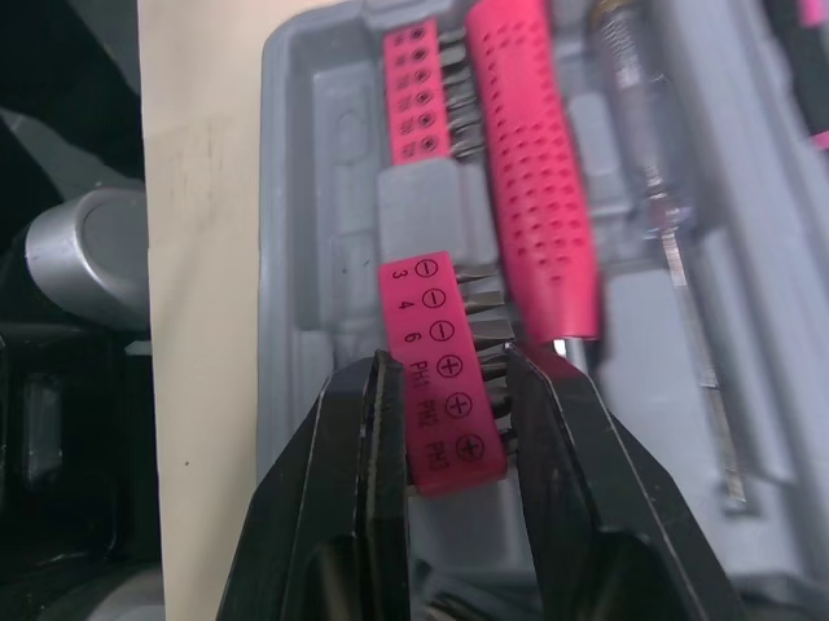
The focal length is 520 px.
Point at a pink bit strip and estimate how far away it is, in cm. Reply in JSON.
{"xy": [428, 325], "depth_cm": 10.9}
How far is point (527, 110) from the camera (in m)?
0.13
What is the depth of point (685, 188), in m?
0.12
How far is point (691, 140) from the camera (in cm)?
11.7
